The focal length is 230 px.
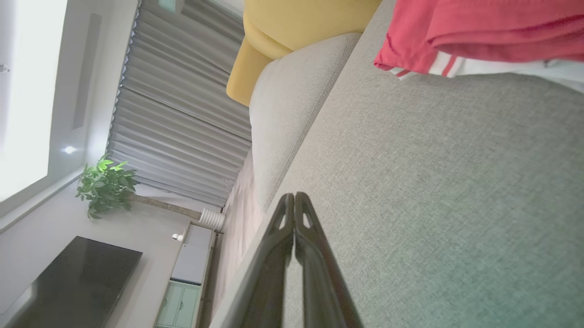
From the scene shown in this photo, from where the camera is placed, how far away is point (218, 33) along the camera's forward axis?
120.52 inches

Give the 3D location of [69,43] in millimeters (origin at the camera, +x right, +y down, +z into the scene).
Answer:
(-2464, -1527, 2326)

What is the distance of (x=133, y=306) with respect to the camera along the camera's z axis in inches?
85.01

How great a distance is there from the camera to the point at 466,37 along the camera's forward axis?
0.348 ft

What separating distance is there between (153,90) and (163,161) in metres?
1.107

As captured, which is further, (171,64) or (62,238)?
(171,64)

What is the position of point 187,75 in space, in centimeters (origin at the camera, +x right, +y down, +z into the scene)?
(-152.6, -154.1, 321.7)

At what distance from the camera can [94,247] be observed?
2401 millimetres

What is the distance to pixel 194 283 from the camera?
2.327 m

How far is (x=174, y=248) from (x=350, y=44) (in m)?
3.199

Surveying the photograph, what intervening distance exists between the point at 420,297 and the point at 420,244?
0.031 m

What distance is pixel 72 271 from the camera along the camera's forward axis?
2090 millimetres

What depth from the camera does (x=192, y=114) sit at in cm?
345.6

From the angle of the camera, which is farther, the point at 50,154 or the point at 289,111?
the point at 50,154

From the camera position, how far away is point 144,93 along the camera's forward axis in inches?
126.17

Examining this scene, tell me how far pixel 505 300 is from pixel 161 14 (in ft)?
13.117

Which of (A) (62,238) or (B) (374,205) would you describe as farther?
(A) (62,238)

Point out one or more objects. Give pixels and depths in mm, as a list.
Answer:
- garment (479, 34): 101 mm
